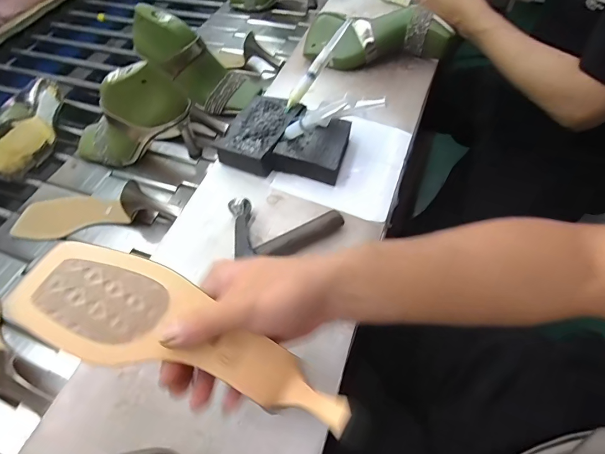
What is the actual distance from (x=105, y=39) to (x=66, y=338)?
917 mm

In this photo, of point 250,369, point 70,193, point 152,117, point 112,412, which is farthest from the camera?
point 70,193

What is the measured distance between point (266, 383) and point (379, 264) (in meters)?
0.13

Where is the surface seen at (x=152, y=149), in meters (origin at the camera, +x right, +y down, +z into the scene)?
(-0.258, -0.133, 0.648)

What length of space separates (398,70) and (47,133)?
60.7 centimetres

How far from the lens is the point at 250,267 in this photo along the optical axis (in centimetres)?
28.8

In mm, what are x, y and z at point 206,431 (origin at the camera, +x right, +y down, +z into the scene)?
(-86, 184, 339)

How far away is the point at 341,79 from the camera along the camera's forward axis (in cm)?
62.6

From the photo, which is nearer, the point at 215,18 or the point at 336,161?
the point at 336,161

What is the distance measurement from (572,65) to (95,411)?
724 mm

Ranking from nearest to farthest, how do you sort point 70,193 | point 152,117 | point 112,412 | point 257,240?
point 112,412 → point 257,240 → point 152,117 → point 70,193

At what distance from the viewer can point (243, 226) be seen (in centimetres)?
43.7

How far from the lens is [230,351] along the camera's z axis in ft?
0.92

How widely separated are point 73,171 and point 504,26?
0.73 metres

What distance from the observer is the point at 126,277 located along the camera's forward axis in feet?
0.93

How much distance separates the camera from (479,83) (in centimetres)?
63.7

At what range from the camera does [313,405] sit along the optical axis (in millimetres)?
278

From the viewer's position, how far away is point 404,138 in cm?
54.1

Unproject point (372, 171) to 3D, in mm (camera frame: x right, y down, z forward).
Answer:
(94, -75, 506)

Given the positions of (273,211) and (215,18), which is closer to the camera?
(273,211)

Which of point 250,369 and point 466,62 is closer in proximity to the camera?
point 250,369

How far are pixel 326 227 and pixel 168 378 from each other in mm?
225

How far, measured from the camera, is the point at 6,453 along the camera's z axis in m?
0.39
